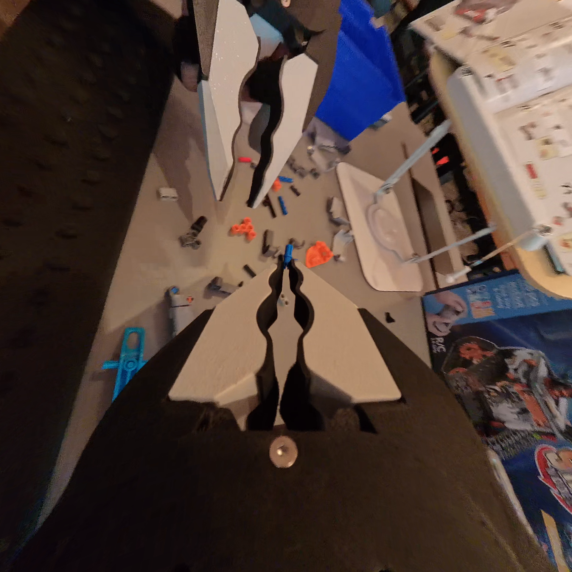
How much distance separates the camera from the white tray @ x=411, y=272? Roughly 16.8 in from the viewpoint.
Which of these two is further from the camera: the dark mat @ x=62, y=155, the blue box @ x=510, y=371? The blue box, it's more distant.
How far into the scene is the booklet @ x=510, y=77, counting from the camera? That's 9.8 in.
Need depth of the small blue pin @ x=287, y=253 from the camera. Looks like 5.8 in.
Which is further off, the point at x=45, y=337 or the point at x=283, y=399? The point at x=283, y=399 is further away.
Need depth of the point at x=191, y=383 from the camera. 2.6 in or so.
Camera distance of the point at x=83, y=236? Around 6.0 in.
